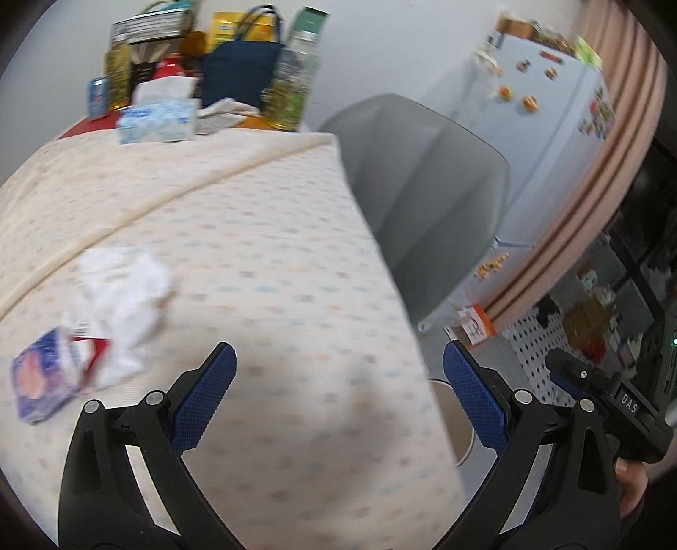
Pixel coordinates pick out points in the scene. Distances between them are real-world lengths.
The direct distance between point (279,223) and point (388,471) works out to 0.255 m.
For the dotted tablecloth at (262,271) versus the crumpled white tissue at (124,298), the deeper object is the dotted tablecloth.
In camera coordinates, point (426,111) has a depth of 0.546 m.
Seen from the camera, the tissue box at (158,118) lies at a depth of 0.280 m.
